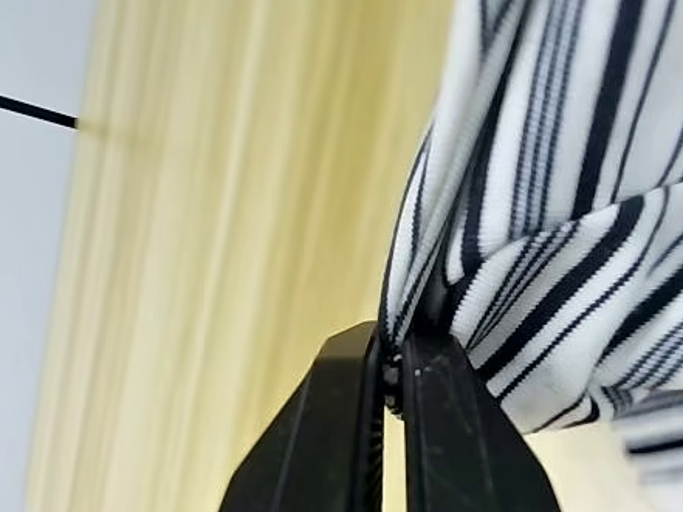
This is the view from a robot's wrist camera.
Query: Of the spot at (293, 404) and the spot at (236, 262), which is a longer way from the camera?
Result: The spot at (236, 262).
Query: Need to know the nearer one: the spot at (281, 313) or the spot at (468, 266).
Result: The spot at (468, 266).
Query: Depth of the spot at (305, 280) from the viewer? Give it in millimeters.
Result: 229 mm.
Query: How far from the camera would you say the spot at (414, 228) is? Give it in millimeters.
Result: 88 mm.
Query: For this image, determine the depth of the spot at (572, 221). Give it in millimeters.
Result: 88 mm.
